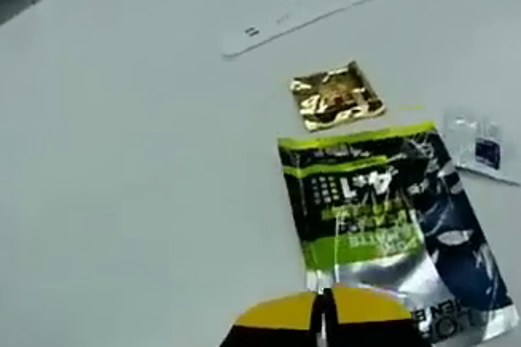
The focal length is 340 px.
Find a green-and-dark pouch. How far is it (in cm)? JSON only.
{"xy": [392, 236], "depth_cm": 18.8}
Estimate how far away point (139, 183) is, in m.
0.223
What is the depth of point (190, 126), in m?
0.259
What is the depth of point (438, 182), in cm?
21.0
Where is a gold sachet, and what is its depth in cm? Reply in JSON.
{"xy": [333, 96], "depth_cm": 27.0}
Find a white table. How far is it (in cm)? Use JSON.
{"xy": [105, 167], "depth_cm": 23.4}
